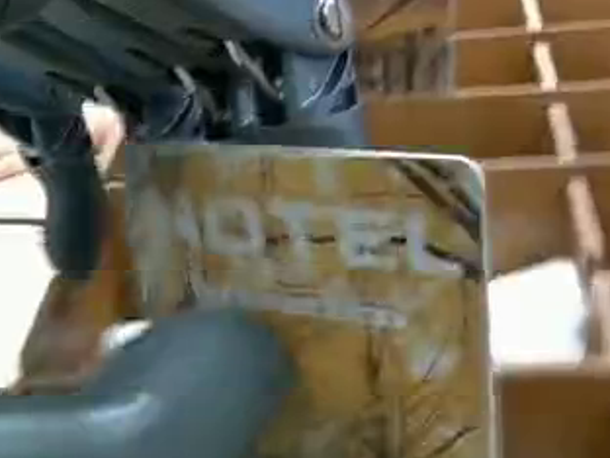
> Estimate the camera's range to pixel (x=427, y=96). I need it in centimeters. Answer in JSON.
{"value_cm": 17.8}
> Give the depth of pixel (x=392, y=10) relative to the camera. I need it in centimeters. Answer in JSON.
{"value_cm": 17.0}
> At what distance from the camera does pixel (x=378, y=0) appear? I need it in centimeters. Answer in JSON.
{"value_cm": 16.9}
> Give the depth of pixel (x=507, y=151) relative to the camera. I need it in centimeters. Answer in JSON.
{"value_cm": 17.9}
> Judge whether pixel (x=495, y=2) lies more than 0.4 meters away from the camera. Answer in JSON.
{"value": false}
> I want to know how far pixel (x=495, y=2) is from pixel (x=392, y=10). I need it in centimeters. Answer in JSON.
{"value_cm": 5.0}
